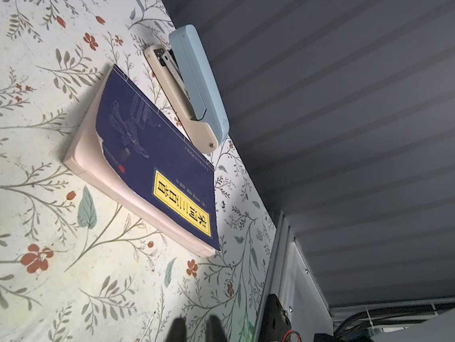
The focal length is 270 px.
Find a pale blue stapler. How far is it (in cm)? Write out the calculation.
Pixel: (179, 64)
Edge pixels: (170, 103), (215, 80)
Size in the image = sqrt((215 - 170)**2 + (103 - 80)**2) = 51 px
Actual size ~ 6.4 cm
Depth = focal length * actual size / size in the image = 270 * 6.4 / 51 = 33.9 cm
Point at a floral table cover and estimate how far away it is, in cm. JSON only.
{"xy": [1, 294], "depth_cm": 15.6}
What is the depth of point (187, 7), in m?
0.501
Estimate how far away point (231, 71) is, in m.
0.518
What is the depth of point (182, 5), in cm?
50.3
